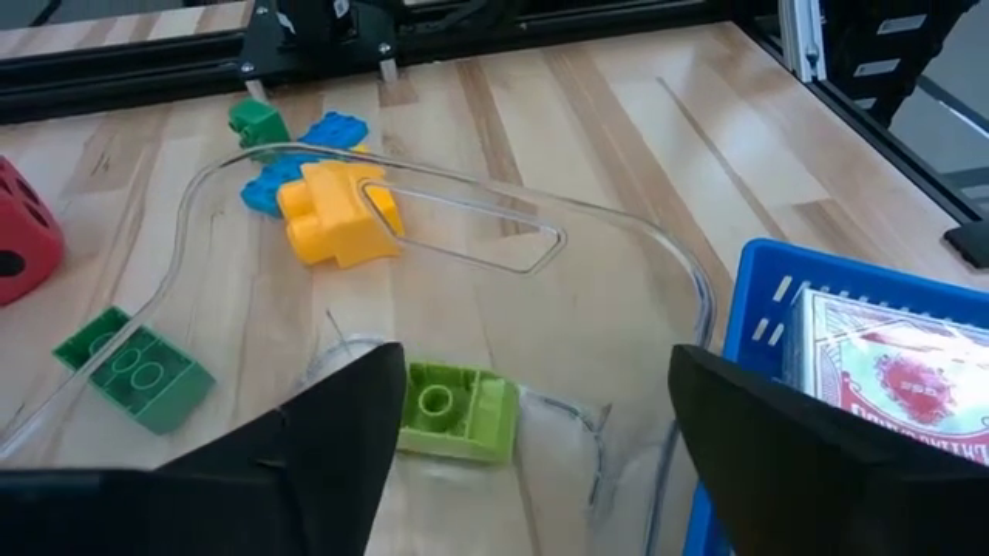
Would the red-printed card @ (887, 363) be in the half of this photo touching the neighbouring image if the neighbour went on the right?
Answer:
yes
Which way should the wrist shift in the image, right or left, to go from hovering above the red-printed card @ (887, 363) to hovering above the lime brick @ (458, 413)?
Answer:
left
